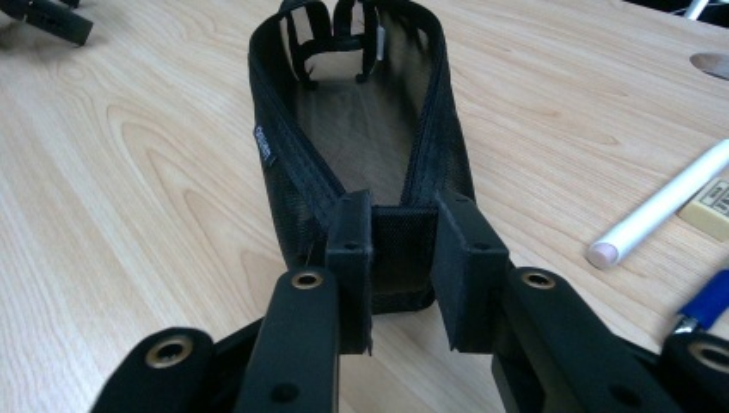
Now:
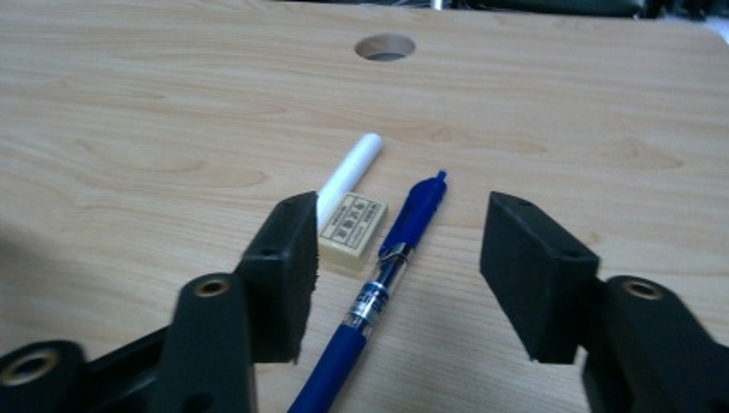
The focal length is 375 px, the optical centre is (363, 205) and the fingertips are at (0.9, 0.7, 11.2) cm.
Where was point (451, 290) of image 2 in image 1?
out of view
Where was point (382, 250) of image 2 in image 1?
out of view
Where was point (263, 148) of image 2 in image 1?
[611, 119]
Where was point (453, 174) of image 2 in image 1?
out of view
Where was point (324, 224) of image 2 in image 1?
[699, 194]
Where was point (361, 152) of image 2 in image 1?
[726, 151]
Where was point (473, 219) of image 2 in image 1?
out of view
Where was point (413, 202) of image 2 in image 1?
out of view
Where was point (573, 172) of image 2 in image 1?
out of view
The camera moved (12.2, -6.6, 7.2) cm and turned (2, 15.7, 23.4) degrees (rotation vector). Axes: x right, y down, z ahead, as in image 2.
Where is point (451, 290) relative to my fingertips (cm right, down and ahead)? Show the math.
Match in image 1: out of view, so can't triangulate
Depth by eye: about 15.4 cm
Right of the camera = (x - centre x) * depth / focal length = (451 - 363) * 15.4 / 375 = 3.6 cm
Down from the camera = (y - centre y) * depth / focal length = (290 - 205) * 15.4 / 375 = 3.5 cm
Offset = (right, down, depth) - fingertips = (3.6, 3.5, 15.4) - (0.9, 0.7, 11.2) = (2.7, 2.8, 4.2) cm
Would the fingertips close on that exact spot? no
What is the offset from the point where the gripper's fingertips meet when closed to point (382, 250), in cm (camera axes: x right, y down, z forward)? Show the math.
Match in image 1: out of view, so can't triangulate
Depth by eye: about 15.9 cm
Right of the camera = (x - centre x) * depth / focal length = (382 - 363) * 15.9 / 375 = 0.8 cm
Down from the camera = (y - centre y) * depth / focal length = (250 - 205) * 15.9 / 375 = 1.9 cm
Offset = (right, down, depth) - fingertips = (0.8, 1.9, 15.9) - (0.9, 0.7, 11.2) = (-0.1, 1.2, 4.7) cm
Would the fingertips close on that exact spot? no
